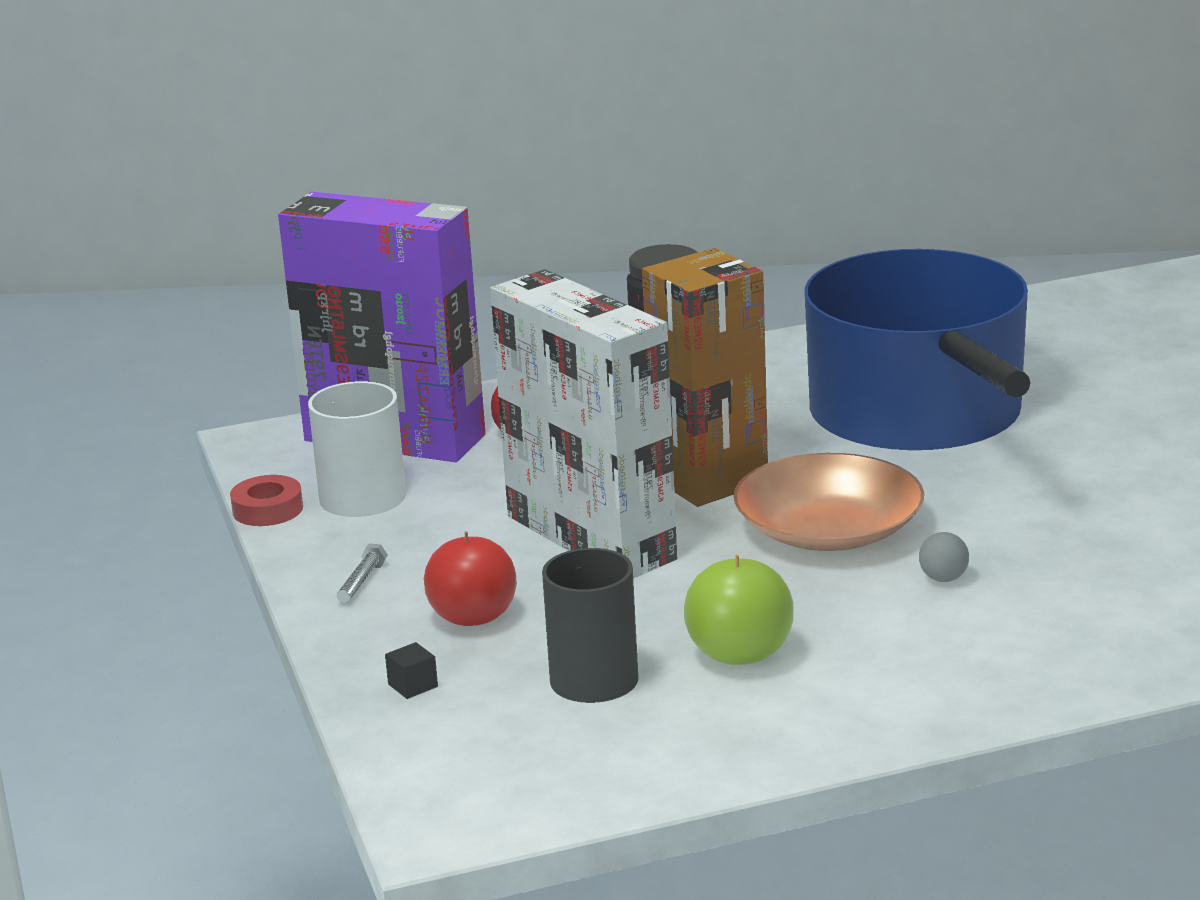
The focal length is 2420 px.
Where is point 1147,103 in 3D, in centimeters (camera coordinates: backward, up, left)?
(-441.4, 63.2, -99.9)

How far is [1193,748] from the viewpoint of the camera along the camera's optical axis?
3027mm

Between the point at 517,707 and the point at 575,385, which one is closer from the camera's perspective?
the point at 517,707

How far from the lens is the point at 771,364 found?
7.650ft

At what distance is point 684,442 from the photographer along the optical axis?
205.6cm

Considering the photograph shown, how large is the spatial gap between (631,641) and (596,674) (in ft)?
0.12

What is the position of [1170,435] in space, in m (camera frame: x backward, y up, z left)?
(-2.147, 0.013, -0.506)

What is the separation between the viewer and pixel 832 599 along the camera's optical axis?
191.3 cm

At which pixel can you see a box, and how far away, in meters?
[387,312], 2.131 meters

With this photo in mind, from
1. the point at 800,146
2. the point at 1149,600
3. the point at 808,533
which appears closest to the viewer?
the point at 1149,600

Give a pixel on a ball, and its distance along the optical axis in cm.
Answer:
[944,557], 190.5 cm

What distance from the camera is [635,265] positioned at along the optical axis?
7.258 ft

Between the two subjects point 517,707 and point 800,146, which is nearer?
point 517,707

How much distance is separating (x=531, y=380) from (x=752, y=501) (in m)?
0.22

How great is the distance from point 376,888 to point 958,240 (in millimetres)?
3104

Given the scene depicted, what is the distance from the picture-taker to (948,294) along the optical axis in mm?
2278

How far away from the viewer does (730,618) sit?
5.861 ft

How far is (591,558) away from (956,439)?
47.2cm

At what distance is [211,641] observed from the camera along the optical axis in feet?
11.14
